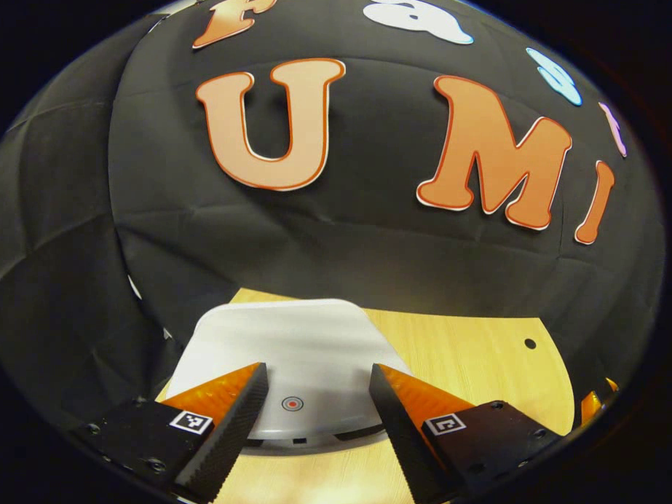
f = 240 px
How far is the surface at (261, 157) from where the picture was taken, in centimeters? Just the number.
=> 43
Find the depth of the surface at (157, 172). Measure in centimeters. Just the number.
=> 44
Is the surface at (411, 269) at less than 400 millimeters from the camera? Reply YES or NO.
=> NO
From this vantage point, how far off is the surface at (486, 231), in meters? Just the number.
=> 0.47
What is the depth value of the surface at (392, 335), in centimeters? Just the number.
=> 62
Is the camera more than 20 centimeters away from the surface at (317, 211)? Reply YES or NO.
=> YES
